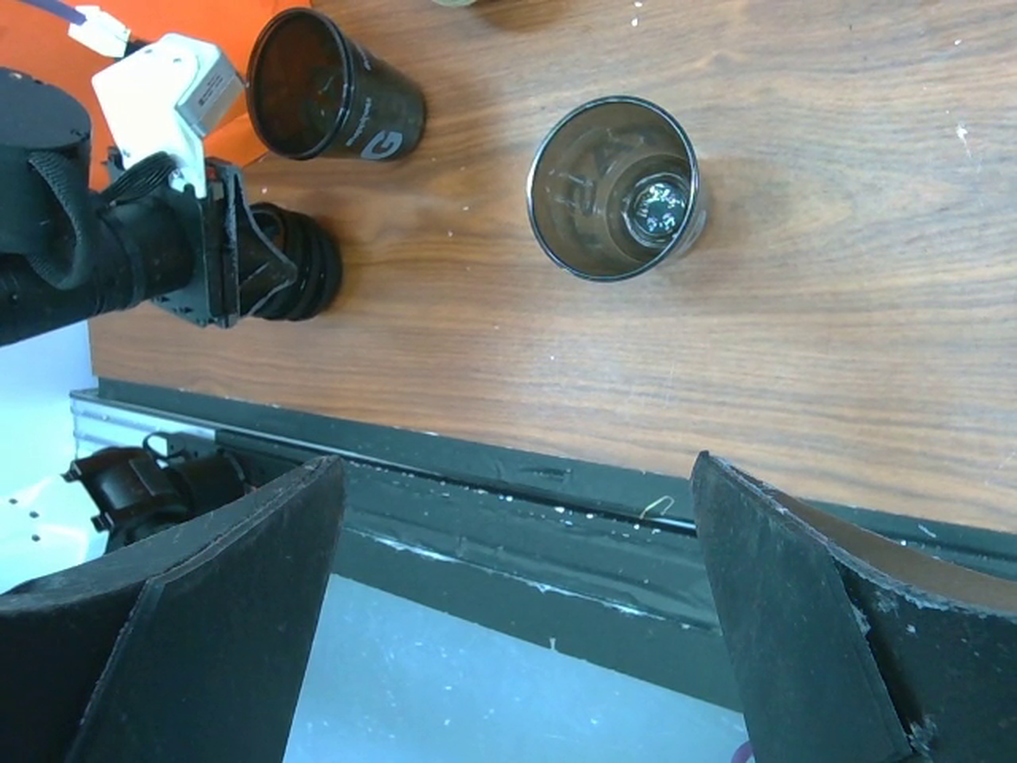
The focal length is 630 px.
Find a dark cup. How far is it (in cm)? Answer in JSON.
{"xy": [323, 99], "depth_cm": 43.7}
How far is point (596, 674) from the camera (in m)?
0.452
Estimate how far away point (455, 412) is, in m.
0.486
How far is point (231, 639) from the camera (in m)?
0.092
